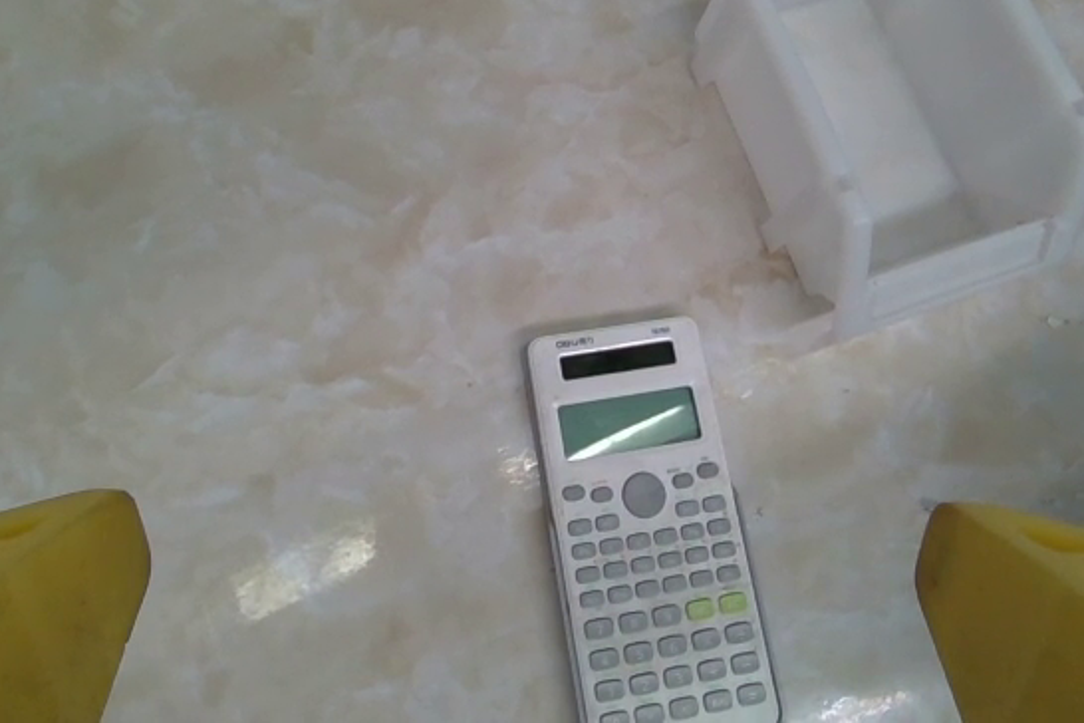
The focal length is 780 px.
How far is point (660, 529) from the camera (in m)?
0.33
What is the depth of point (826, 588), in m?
0.34
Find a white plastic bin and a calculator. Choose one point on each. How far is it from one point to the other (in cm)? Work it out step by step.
White plastic bin: pixel (922, 136), depth: about 39.8 cm
Calculator: pixel (666, 634), depth: about 31.5 cm
Offset across the image: about 25.9 cm
Depth offset = 39.8 - 31.5 = 8.3 cm
Straight-line distance = sqrt(offset across the image^2 + depth offset^2) = sqrt(25.9^2 + 8.3^2) = 27.2 cm
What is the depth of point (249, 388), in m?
0.34
